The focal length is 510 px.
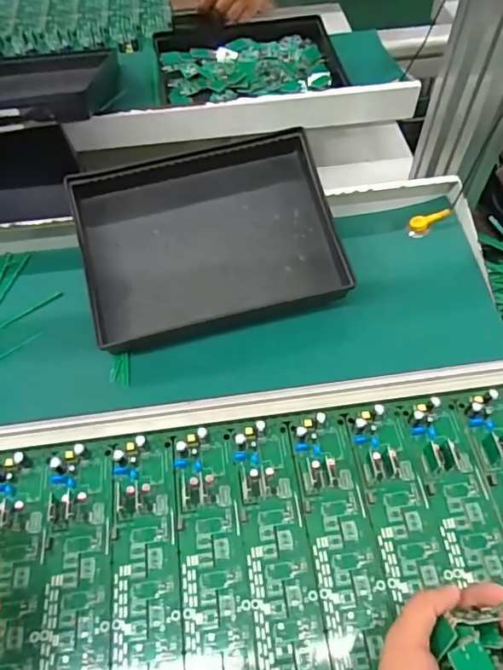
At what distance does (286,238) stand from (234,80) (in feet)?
0.956

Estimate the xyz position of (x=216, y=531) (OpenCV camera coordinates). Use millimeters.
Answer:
(-26, 147, 379)

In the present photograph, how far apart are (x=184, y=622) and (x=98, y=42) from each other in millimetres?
759

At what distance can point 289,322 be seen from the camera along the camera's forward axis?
48.2 centimetres

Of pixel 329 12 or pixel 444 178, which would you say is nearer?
pixel 444 178

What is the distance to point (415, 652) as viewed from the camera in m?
0.272

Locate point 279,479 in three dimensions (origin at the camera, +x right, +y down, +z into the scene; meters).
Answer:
(0.022, 0.114, 0.400)

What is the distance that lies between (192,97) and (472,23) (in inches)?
12.83

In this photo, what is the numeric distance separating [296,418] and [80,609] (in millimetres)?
211

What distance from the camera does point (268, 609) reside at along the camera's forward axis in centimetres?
35.1

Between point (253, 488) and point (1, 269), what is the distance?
32.8 cm

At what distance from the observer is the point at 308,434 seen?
1.344ft

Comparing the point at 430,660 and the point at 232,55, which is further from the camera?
the point at 232,55

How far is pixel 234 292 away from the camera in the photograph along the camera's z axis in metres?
0.470

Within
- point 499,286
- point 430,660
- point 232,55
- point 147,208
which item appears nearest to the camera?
point 430,660

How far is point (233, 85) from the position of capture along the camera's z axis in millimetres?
643

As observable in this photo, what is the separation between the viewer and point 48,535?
0.379 m

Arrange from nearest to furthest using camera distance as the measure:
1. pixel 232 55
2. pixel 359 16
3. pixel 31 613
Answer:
pixel 31 613 < pixel 232 55 < pixel 359 16

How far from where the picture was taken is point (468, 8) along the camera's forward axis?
490mm

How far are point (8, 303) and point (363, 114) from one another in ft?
1.509

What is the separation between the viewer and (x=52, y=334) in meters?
0.475

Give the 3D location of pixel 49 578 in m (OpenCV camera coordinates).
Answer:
(-0.145, 0.175, 0.364)

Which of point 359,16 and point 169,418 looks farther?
point 359,16
